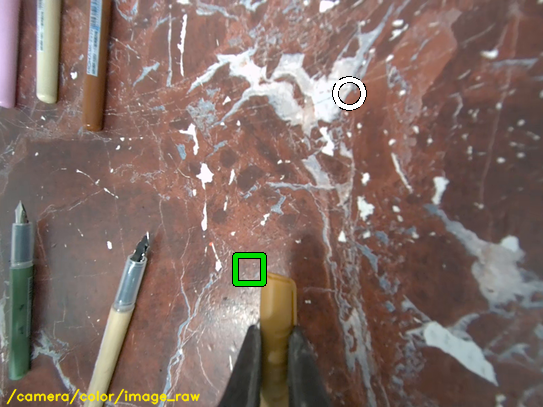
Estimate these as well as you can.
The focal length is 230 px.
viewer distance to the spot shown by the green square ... 0.117 metres
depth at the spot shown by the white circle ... 0.101 metres
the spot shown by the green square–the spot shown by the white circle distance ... 0.091 metres
